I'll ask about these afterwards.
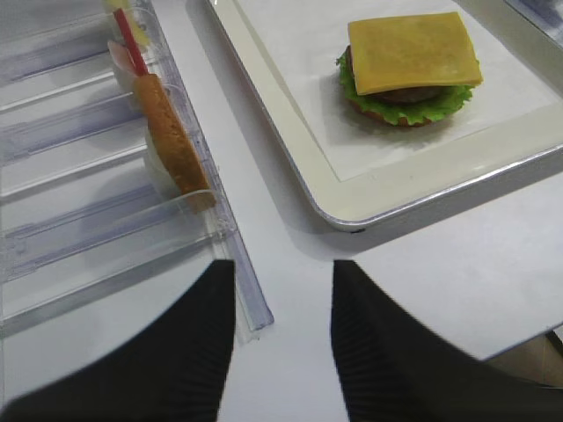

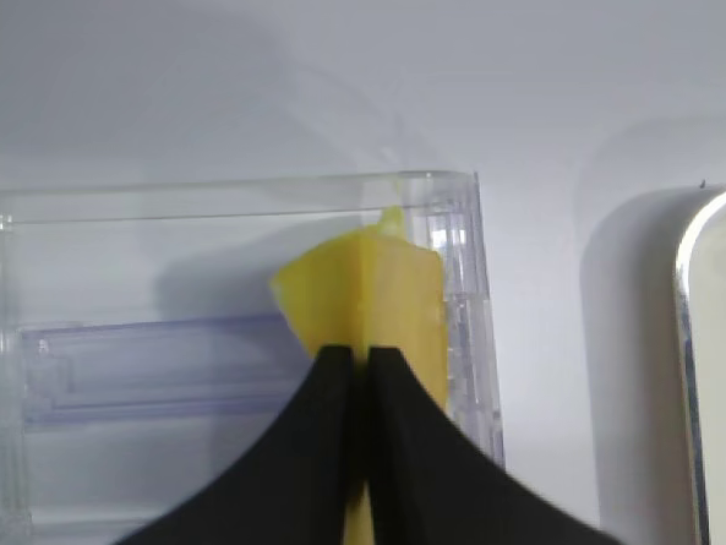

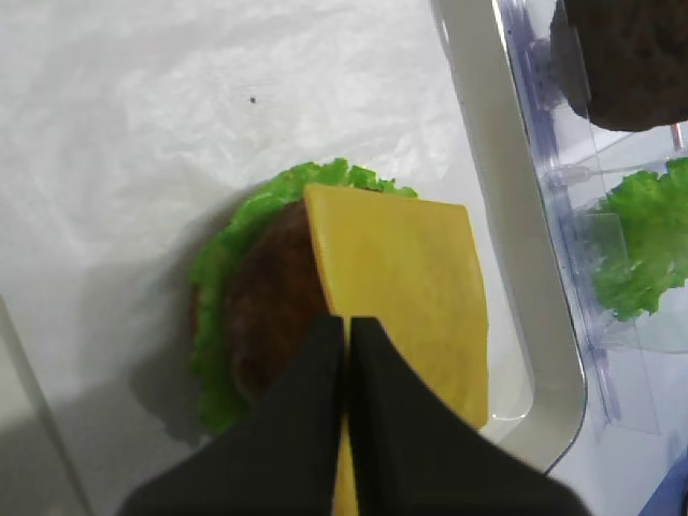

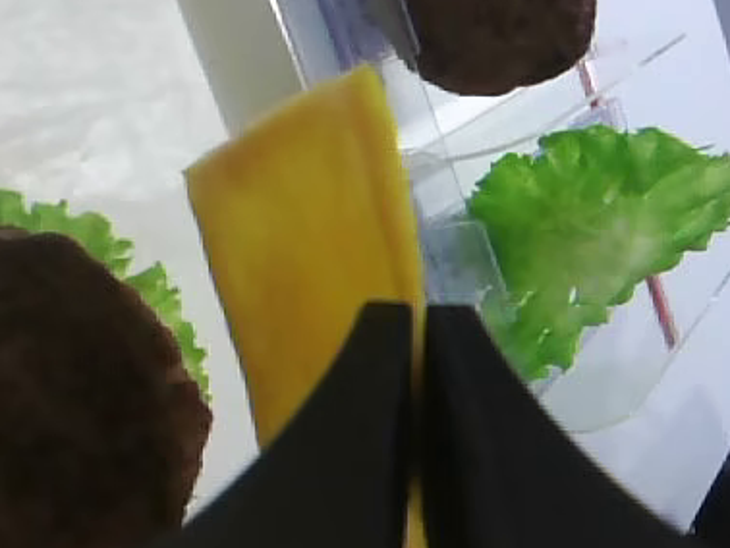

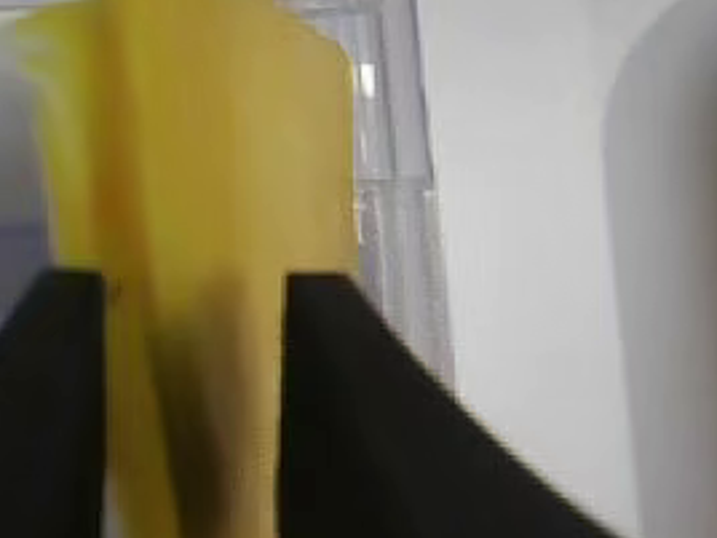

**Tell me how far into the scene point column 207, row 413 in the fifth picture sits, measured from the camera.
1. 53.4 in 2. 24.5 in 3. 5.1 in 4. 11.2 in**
3

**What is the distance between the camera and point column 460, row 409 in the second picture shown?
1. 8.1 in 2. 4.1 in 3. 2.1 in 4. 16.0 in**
1

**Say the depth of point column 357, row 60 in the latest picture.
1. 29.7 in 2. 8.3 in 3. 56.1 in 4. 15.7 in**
2

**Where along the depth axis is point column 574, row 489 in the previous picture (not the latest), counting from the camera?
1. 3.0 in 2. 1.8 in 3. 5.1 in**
1

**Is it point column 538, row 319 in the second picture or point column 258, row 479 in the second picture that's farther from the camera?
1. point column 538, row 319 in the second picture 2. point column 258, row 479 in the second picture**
1

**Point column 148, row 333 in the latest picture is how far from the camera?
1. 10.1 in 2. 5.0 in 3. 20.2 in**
2

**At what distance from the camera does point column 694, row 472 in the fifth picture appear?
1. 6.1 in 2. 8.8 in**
2

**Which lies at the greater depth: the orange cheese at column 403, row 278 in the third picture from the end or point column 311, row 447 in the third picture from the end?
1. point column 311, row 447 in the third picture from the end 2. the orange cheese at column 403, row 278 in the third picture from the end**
2

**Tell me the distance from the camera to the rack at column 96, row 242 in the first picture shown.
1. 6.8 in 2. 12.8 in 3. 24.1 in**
2

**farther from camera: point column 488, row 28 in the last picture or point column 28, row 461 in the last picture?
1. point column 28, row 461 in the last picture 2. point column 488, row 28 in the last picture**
2

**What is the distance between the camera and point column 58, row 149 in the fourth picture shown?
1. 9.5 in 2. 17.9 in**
1

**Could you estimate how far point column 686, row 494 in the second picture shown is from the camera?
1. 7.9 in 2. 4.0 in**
1

